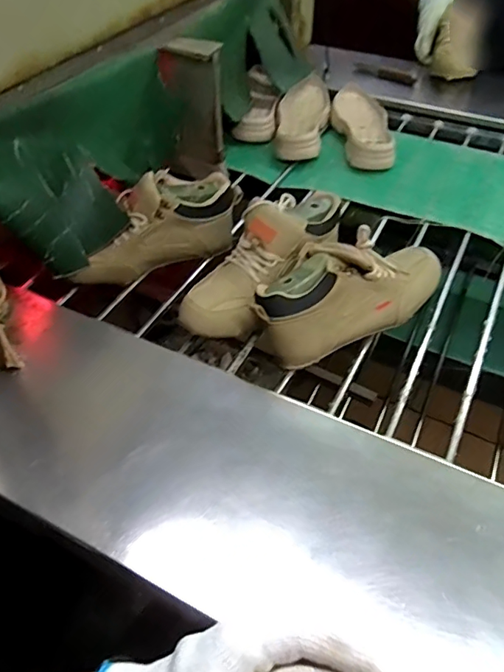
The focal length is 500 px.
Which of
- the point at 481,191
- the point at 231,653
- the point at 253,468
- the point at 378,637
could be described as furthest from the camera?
the point at 481,191

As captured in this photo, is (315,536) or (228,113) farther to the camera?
(228,113)

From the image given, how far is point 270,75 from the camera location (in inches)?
41.71

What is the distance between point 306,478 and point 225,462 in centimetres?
8.4

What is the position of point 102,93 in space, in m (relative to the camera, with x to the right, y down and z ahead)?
(-0.204, -0.330, 0.677)

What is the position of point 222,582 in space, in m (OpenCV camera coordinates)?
(-0.026, 0.220, 0.446)

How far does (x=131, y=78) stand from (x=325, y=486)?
61.4 cm

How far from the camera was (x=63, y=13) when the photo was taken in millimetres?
682

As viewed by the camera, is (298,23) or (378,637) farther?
(298,23)

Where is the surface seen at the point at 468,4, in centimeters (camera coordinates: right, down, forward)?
(46.3, -70.9, 106.7)

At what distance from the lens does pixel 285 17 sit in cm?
107.3

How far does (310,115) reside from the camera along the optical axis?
1038 millimetres

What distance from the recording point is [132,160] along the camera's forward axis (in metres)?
0.801

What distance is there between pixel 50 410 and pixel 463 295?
93.6 centimetres

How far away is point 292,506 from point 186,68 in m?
0.657

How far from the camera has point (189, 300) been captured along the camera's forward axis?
2.109 ft

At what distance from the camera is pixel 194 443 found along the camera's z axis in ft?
1.743

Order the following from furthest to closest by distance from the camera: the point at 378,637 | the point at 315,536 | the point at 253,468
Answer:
the point at 253,468 > the point at 315,536 > the point at 378,637

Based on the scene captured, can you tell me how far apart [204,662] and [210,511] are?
172mm

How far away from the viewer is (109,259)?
69.3 cm

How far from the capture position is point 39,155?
2.060ft

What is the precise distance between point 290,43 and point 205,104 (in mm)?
422

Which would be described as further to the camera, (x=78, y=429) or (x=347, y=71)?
(x=347, y=71)
